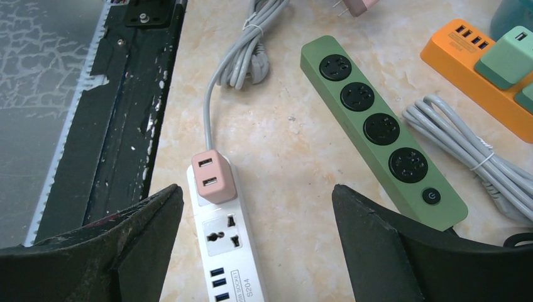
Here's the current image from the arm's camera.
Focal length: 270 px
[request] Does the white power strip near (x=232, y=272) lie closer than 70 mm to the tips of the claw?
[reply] No.
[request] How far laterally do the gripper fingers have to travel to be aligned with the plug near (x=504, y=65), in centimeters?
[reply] right by 23.7
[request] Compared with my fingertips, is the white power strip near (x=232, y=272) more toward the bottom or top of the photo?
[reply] Bottom.
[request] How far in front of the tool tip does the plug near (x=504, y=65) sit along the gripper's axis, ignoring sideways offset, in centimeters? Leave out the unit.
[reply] 15.4
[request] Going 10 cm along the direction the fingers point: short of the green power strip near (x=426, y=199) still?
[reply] No.
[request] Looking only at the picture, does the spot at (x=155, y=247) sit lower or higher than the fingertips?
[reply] Lower.
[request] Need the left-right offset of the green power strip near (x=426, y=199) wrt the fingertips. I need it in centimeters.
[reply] right by 15.3
